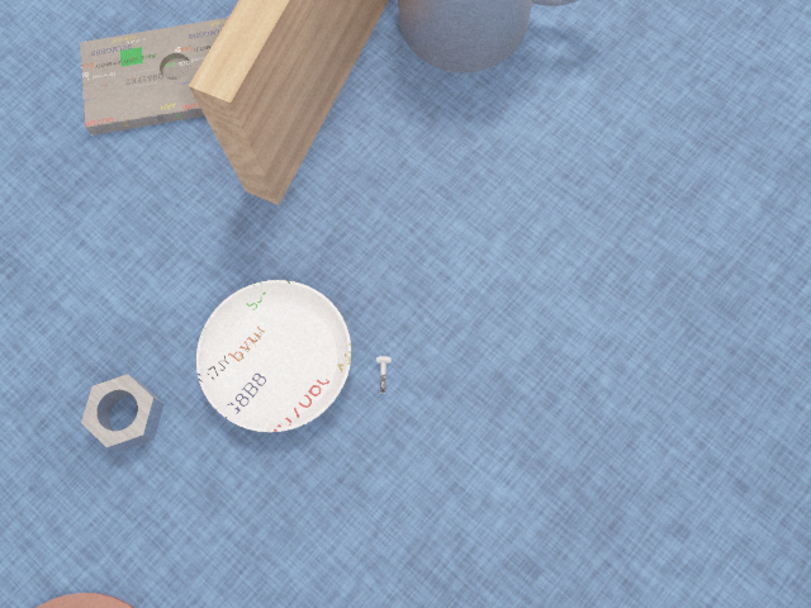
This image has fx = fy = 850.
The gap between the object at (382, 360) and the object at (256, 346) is 0.014 meters.
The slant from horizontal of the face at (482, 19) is 90 deg.
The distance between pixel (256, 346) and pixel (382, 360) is 0.066 meters.
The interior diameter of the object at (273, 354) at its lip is 0.075 meters.
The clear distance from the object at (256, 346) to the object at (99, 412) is 0.024 meters.
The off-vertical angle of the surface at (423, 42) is 0 deg.
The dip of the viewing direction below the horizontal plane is 73 deg.
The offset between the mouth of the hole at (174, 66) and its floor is 0.005 meters.
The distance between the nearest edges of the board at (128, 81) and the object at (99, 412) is 0.147 meters.
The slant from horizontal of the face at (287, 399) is 0 deg.
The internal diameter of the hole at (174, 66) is 0.018 meters.
